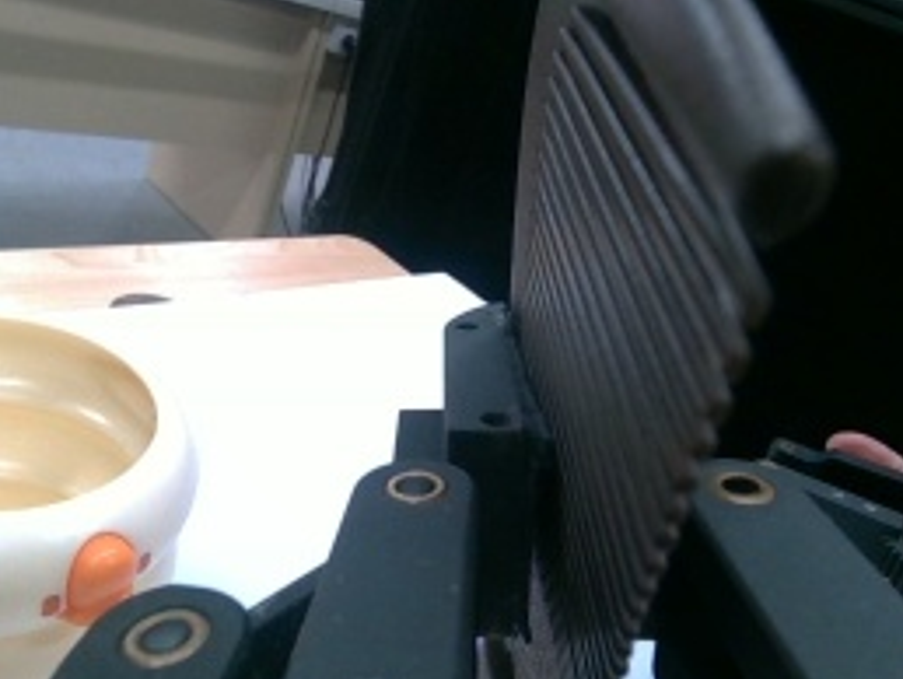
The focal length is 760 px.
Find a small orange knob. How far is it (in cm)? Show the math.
Pixel: (103, 575)
Endpoints: (72, 574), (131, 586)
Size in pixels = √((131 - 72)² + (586 - 574)²) = 60 px
Physical size ≈ 1.3 cm
Distance from the camera = focal length · physical size / size in pixels = 760 · 1.3 / 60 = 16.5 cm
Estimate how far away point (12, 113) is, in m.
1.42
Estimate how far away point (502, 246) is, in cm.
143.0
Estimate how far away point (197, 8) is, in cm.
154.3
